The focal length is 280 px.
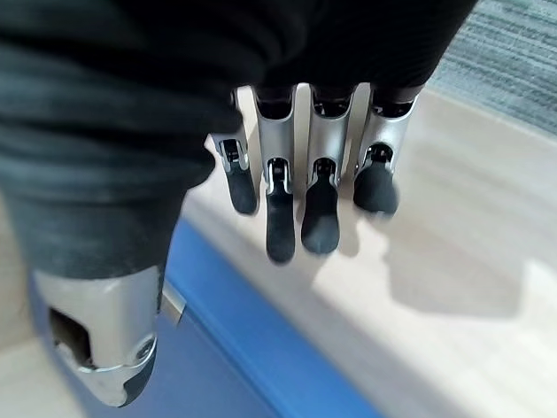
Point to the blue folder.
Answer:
(234, 352)

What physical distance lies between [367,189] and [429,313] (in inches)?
2.89

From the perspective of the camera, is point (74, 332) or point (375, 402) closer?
point (74, 332)

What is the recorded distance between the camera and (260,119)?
127mm

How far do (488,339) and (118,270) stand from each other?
0.156m

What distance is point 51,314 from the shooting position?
6.2 centimetres

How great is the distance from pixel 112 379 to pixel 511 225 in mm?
158

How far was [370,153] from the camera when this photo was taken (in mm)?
119

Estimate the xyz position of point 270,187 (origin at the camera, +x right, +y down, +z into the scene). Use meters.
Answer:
(-0.004, -0.011, 0.148)

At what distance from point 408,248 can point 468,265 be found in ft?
0.082

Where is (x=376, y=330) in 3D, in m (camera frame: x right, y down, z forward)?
(0.053, 0.066, 0.150)

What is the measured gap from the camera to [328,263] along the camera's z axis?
0.519ft

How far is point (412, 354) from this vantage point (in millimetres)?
145

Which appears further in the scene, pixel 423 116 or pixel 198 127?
pixel 423 116

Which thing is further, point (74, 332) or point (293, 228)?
point (293, 228)

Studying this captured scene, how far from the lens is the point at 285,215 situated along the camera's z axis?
5.60 inches

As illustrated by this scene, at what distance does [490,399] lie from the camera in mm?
132

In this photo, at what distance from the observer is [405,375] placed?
146 mm
